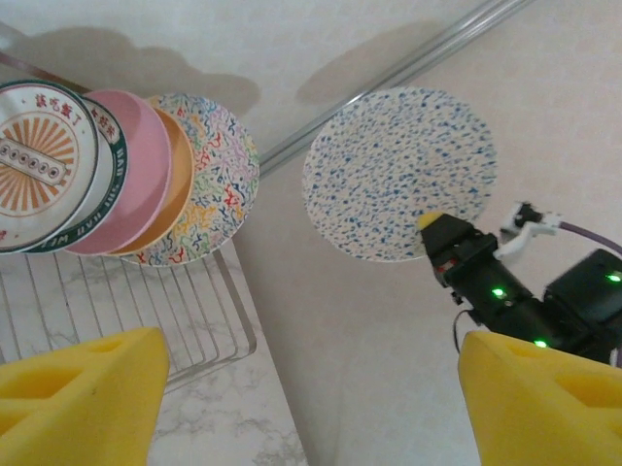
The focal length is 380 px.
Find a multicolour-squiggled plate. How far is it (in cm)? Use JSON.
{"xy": [225, 184], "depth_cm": 52.6}
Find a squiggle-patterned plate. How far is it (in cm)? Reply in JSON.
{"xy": [406, 152], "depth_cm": 50.7}
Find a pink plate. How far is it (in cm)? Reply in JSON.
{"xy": [137, 209], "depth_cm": 42.4}
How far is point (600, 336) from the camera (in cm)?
31.6
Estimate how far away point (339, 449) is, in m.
0.725
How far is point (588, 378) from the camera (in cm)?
6.9
